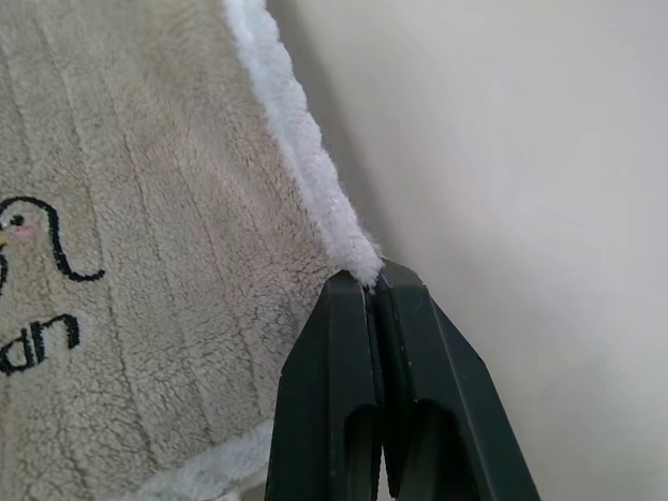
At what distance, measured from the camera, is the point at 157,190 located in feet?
0.340

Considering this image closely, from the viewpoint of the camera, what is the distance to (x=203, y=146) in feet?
0.350

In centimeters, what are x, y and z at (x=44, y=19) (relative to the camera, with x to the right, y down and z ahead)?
(-8.4, -6.7, 11.9)

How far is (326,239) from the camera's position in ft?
0.319

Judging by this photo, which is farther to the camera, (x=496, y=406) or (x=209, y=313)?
(x=209, y=313)

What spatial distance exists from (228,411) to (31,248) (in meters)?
0.062

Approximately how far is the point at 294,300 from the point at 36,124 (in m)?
0.084

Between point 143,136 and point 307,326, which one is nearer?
point 307,326

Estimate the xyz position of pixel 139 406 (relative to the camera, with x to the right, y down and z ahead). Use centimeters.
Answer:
(-4.0, 3.2, 8.5)

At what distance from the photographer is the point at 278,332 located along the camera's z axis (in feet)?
0.305

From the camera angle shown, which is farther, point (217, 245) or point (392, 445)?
point (217, 245)

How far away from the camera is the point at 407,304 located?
0.235 ft

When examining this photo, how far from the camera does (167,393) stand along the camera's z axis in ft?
0.284

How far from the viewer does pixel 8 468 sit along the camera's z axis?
0.267ft

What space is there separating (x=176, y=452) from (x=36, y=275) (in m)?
0.053

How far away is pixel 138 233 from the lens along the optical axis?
0.100 meters

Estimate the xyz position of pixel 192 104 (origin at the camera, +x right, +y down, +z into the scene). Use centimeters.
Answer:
(-3.7, -3.8, 11.0)

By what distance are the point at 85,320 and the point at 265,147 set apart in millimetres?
58

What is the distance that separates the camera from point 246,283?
9.7 centimetres

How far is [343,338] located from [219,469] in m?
0.042

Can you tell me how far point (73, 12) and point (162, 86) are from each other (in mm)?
40
